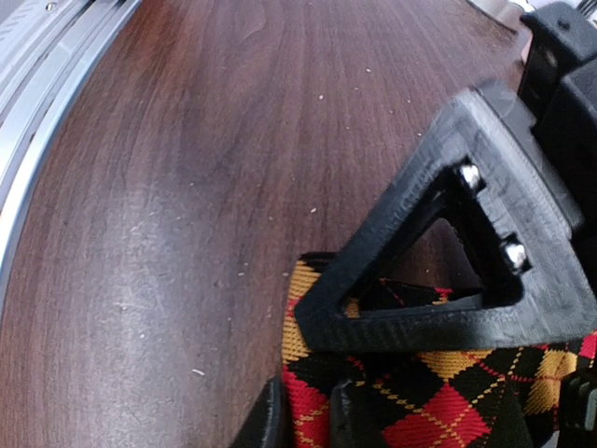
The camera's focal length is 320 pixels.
Input: Which lies at the greater depth: the surface at [440, 81] or the surface at [237, 71]?
Output: the surface at [440, 81]
Input: Which lies at the greater depth: the surface at [187, 135] or the surface at [430, 371]?
Output: the surface at [187, 135]
Input: Which lies at the greater depth: the surface at [352, 44] or the surface at [74, 117]?
Output: the surface at [352, 44]
Input: depth from camera for the surface at [159, 204]
Report lengths in centimetres.
Output: 11.5 cm
Input: Tell me how far it is between the surface at [187, 135] and the surface at [159, 204]. Report lengths in centimetres.
Output: 3.6 cm
Input: Estimate, in the real 3D scene, the distance from the surface at [440, 81] to the surface at [237, 71]. Report lengths in centimetres.
Output: 14.3 cm
